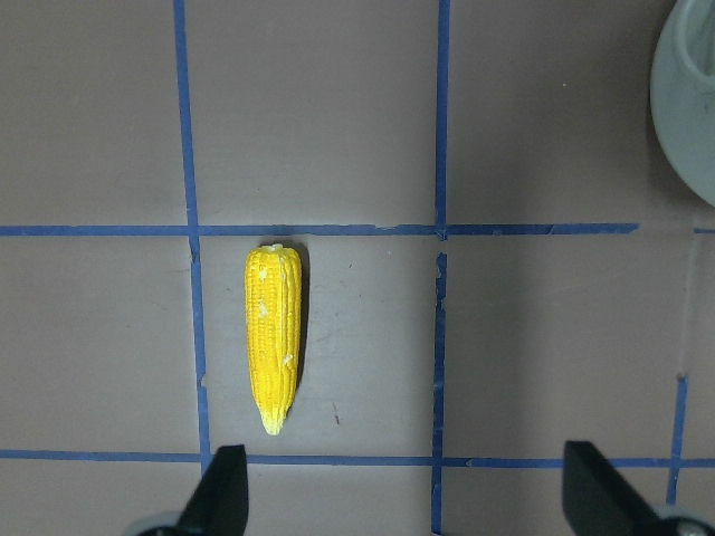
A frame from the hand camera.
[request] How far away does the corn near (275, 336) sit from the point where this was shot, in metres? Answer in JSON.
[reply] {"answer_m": 0.477}
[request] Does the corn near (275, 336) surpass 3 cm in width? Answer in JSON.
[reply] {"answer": true}
